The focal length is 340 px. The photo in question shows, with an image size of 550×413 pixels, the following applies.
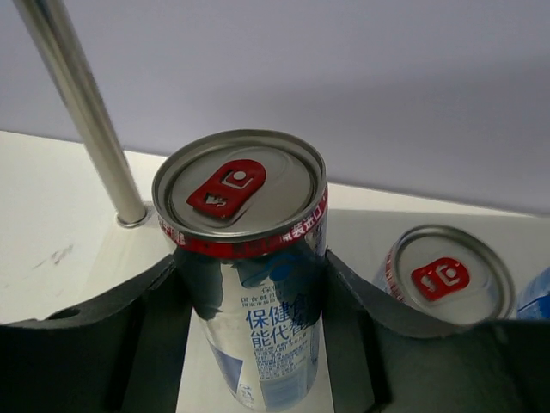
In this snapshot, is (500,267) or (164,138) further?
(164,138)

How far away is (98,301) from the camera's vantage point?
8.2cm

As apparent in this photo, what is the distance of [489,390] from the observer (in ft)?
0.12

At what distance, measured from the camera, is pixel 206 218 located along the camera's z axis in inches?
3.83

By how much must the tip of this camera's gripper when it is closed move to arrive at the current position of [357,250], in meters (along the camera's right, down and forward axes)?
(0.081, 0.020, 0.151)

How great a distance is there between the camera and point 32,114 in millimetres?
457

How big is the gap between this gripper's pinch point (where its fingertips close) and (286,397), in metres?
0.08

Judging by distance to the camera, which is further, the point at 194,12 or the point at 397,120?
the point at 397,120

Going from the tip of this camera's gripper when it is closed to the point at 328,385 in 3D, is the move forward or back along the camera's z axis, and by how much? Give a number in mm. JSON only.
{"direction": "forward", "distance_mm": 81}

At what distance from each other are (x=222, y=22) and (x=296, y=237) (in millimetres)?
301

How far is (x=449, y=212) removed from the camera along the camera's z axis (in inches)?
13.20

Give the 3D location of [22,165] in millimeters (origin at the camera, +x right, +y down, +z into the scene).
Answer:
(-327, -56, 433)

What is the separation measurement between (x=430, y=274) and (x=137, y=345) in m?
0.11

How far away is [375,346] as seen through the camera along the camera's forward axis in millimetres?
63

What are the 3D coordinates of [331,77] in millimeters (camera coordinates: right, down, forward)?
(59, -135, 343)

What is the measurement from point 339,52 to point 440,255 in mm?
249

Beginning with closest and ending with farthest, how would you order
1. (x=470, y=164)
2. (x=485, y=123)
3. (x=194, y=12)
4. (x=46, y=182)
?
1. (x=194, y=12)
2. (x=485, y=123)
3. (x=470, y=164)
4. (x=46, y=182)

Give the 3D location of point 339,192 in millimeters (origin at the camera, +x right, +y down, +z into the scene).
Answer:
(84, -21, 425)

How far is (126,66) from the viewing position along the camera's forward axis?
38.0cm

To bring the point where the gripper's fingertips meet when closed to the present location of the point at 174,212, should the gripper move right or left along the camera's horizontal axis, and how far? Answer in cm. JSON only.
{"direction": "left", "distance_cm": 2.3}

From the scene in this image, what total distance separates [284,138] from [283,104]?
272 mm

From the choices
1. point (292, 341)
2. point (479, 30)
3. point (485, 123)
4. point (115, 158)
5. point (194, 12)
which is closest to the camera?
point (292, 341)

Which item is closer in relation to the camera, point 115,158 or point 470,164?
point 115,158

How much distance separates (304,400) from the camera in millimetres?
225

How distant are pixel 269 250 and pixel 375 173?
0.36 metres

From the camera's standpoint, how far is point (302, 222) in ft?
0.32

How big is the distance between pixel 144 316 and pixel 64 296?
12.22 inches
